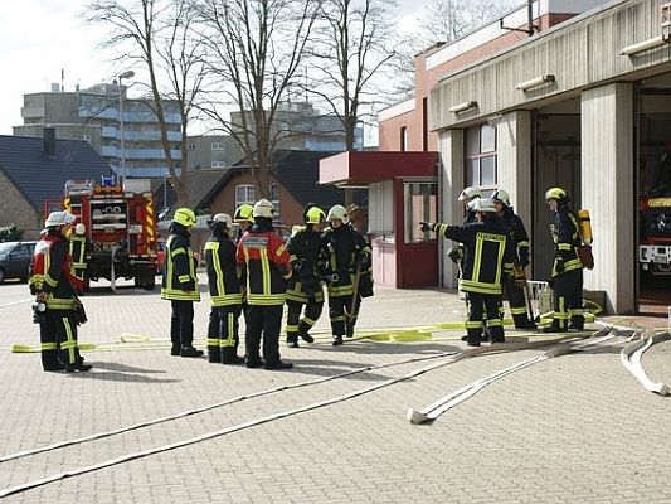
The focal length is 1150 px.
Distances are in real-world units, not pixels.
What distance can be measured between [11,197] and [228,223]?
55722mm

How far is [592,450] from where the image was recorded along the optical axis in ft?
25.8

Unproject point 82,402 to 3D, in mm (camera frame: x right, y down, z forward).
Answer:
(-2332, 1387, 10642)

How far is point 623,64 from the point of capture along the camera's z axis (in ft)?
55.1

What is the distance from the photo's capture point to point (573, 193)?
25.3 m

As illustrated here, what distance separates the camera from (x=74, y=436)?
8935 mm

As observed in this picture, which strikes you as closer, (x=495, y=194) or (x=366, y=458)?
(x=366, y=458)

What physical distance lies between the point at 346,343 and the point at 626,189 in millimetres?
5369

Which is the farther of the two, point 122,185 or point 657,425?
point 122,185

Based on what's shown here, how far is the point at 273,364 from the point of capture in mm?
12523

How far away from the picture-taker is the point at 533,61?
20.2 metres

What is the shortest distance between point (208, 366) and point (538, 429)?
17.3ft

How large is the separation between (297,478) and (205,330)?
35.0 feet

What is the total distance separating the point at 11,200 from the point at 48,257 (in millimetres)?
55568

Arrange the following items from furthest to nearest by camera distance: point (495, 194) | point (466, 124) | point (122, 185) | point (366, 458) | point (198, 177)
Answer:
point (198, 177) > point (122, 185) > point (466, 124) > point (495, 194) > point (366, 458)

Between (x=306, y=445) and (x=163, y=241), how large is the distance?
37.7 meters

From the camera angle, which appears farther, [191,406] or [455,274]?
[455,274]

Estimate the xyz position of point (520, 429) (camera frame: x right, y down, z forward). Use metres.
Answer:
(1.41, 1.35, 8.76)

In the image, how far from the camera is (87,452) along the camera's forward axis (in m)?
8.28

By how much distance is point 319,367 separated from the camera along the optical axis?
12643 millimetres

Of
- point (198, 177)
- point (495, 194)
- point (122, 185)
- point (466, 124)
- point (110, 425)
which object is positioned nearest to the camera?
point (110, 425)

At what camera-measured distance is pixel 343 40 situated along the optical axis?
46812 mm

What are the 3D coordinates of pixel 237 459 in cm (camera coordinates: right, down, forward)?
(-68, 142, 793)
